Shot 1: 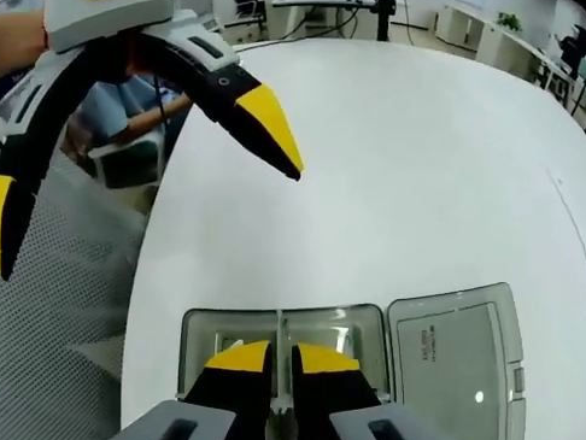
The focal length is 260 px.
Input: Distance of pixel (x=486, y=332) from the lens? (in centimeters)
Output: 13.1
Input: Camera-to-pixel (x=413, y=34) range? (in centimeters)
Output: 306.1
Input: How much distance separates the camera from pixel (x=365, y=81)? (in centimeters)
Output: 36.9
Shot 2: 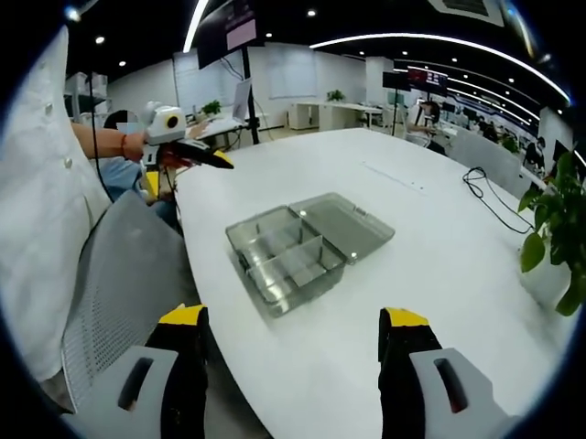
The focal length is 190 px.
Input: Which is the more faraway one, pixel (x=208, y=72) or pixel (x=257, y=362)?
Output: pixel (x=208, y=72)
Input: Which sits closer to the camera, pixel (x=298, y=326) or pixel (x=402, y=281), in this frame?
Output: pixel (x=298, y=326)
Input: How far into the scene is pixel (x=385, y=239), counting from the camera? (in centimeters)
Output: 28.0
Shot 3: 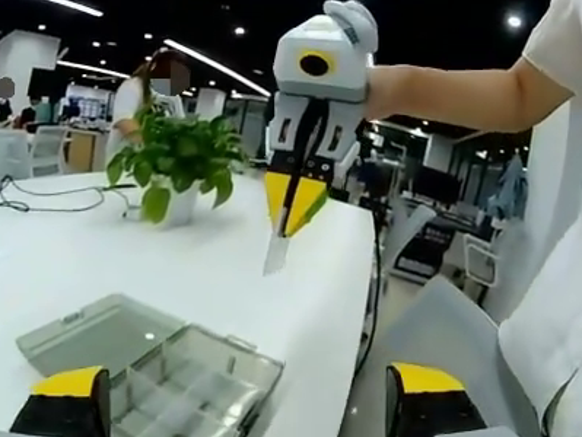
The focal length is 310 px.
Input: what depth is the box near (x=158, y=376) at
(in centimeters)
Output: 25.9
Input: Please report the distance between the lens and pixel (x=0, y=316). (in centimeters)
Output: 23.6
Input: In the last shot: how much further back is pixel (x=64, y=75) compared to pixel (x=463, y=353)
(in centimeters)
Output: 244.1
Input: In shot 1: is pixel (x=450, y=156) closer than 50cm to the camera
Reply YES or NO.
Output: YES
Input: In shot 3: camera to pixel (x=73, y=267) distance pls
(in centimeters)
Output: 41.2
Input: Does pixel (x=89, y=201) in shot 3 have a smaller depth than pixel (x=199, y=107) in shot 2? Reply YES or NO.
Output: YES
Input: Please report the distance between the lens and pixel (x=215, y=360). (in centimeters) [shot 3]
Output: 30.2
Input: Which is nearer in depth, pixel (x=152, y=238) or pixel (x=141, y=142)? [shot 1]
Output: pixel (x=152, y=238)
